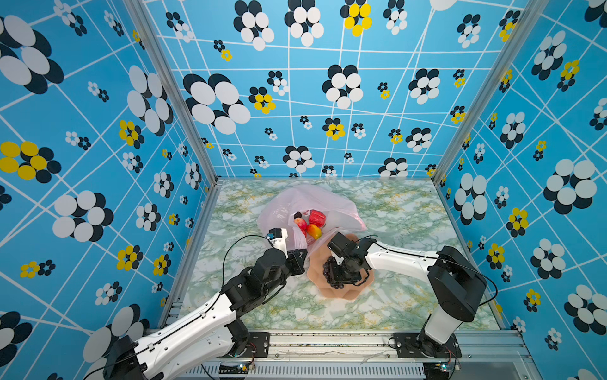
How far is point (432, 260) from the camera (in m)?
0.495
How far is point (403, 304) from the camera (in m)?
0.837
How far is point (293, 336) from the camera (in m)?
0.784
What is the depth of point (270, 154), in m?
1.162
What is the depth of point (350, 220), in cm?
80.2
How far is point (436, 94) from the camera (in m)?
0.925
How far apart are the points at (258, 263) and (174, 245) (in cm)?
58.8
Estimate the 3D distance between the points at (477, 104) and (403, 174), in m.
0.439
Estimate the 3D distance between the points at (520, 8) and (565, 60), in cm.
22.9
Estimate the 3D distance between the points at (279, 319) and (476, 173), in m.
0.975
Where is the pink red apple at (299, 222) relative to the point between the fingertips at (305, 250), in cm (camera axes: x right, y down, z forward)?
-3.0, -6.9, 23.8
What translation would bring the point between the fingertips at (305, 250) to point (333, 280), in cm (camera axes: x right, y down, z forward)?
9.1, 9.8, 0.5
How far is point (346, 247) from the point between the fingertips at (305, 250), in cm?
13.6
